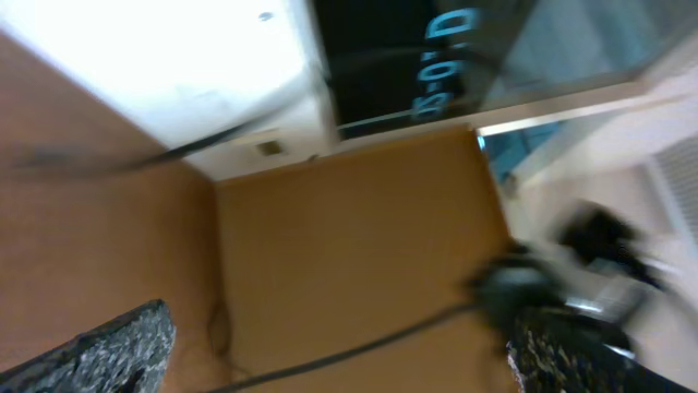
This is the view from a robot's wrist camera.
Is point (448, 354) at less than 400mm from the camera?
no
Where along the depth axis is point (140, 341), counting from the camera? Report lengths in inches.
3.1in from the camera.
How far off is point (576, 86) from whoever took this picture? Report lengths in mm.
It's 1020mm away.
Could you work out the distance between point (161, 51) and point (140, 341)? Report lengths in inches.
About 23.3in apart.
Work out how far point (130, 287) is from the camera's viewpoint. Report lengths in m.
It's about 0.604m away.
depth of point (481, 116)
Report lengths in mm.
The depth is 1048mm.
